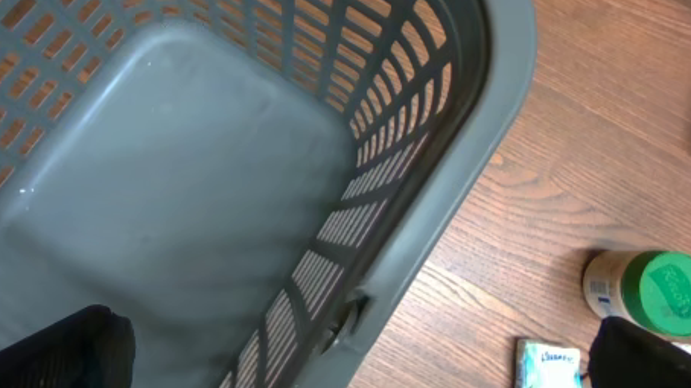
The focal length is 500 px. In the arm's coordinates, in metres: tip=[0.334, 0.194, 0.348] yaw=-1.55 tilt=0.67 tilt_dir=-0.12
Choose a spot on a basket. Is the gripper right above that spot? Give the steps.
Basket: at (174, 192)
Spot straight below the gripper: (326, 302)
Gap right in the image ~ -0.117 m
Gap up in the image ~ 0.070 m
Image right, in the arm's axes = (cos(yaw), sin(yaw)) = (cos(-1.55), sin(-1.55)) = (0.021, -1.000)
Image up, in the arm's axes = (-sin(yaw), cos(yaw)) = (1.000, 0.021)
Move = gap right * image right + gap up * image up = -0.117 * (0.021, -1.000) + 0.070 * (1.000, 0.021) = (0.068, 0.118) m
Target = tip + move = (0.334, 0.194) + (0.068, 0.118) = (0.402, 0.312) m
Distance to move = sqrt(0.068**2 + 0.118**2) = 0.136 m
Lined up (within 0.02 m)? 0.136 >= 0.02, so no
